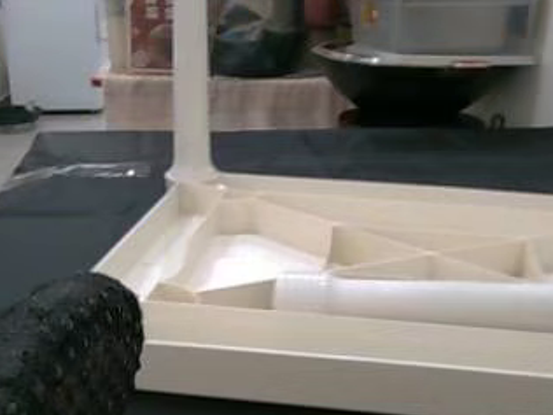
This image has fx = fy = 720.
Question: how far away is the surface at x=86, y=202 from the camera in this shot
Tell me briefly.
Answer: 66.6 centimeters.

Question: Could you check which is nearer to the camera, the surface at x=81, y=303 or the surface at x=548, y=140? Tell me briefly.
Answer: The surface at x=81, y=303, I think.

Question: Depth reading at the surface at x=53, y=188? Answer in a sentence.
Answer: I'd estimate 70.6 centimeters.

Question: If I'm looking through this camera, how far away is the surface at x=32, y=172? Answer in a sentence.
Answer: The camera is 75.5 centimeters from the surface at x=32, y=172.

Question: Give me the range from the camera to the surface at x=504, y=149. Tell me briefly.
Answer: 89.6 centimeters or so.

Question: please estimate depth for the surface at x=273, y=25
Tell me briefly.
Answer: About 133.0 centimeters from the camera.

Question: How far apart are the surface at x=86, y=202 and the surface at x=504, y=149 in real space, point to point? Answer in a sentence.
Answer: I'd say 52.3 centimeters.

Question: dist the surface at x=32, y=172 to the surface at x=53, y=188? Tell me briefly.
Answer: approx 6.4 centimeters

